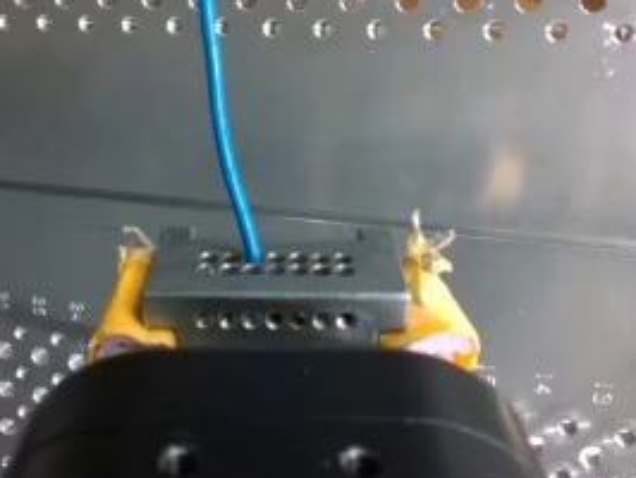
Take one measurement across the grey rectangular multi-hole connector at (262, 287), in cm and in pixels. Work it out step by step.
Physical size ≈ 4.1 cm
Opposite edges: (147, 287), (405, 287)
Size in the image = 405 - 147 = 258 px
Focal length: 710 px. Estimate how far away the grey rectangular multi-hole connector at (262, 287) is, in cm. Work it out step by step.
Depth = focal length * physical size / size in the image = 710 * 4.1 / 258 = 11.3 cm
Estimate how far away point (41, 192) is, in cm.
31.8
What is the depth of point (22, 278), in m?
0.33
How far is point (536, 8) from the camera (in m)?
0.24
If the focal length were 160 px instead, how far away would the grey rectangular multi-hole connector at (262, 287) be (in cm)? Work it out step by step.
Depth = focal length * physical size / size in the image = 160 * 4.1 / 258 = 2.5 cm
